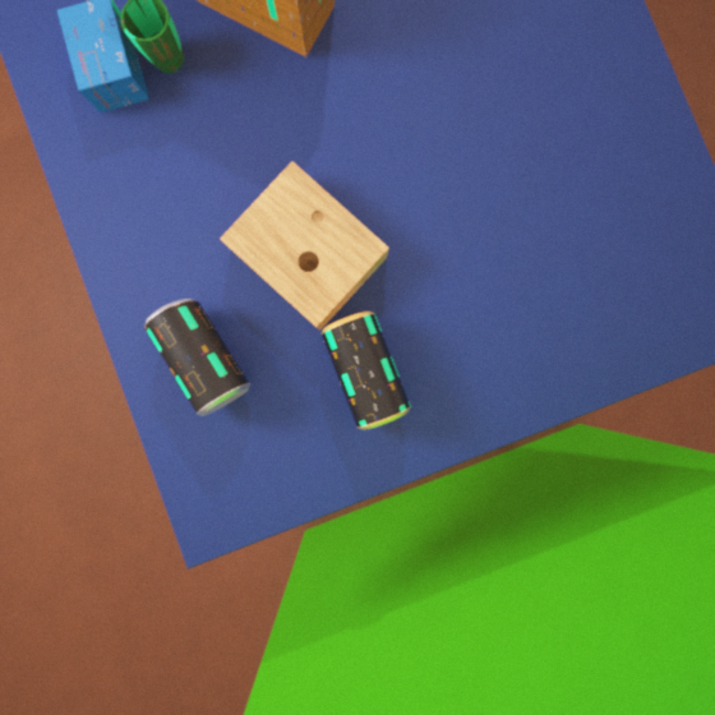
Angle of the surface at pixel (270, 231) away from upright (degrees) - 90°
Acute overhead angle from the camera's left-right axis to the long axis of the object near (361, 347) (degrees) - 69°
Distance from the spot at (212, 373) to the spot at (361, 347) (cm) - 16.4 centimetres
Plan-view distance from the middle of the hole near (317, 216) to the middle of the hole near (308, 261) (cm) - 5.3 centimetres
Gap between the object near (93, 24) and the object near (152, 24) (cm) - 1.1 centimetres
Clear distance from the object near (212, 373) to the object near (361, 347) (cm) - 9.8 centimetres
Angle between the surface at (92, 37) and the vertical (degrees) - 90°
